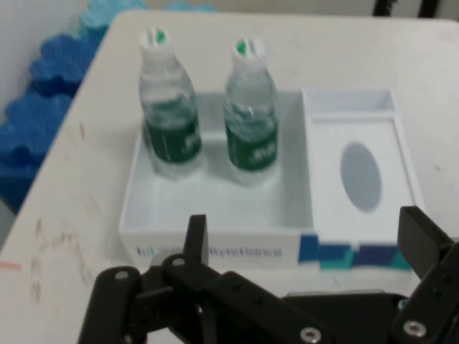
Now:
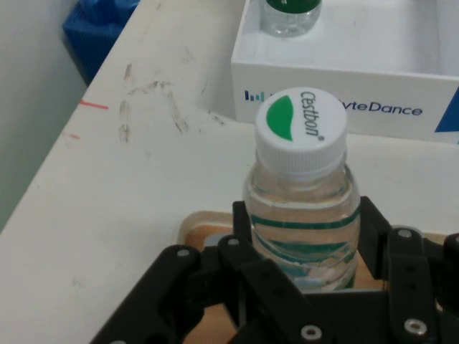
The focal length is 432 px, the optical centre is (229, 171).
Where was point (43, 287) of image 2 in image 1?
out of view
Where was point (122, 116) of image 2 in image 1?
[34, 274]
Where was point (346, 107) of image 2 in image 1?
[221, 252]
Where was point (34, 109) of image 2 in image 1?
out of view
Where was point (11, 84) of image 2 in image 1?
out of view
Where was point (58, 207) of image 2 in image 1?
out of view
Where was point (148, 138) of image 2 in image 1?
[57, 294]
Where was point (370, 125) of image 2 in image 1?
[246, 262]
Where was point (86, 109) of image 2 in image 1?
[0, 270]
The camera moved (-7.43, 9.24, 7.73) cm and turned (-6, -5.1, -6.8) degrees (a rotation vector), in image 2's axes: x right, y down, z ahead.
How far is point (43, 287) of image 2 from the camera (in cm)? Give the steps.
Match in image 1: out of view, so can't triangulate
Depth ≈ 34.2 cm
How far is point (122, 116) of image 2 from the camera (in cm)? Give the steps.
Match in image 1: (34, 274)
Lens distortion: small
Corrected for the turn = (34, 274) rotated by (6, 5.1, 6.8) degrees = (74, 204)
Shift in y = 204 - 116 = 88 px
Pixels from centre = 204 - 171 = 33 px
Depth = (focal length · move down - pixels from centre · move ahead) / shift = (432 · 9.24 - 33 · 7.73) / 88 = (3991.68 - 255.09) / 88 = 3736.59 / 88 = 42.5 cm
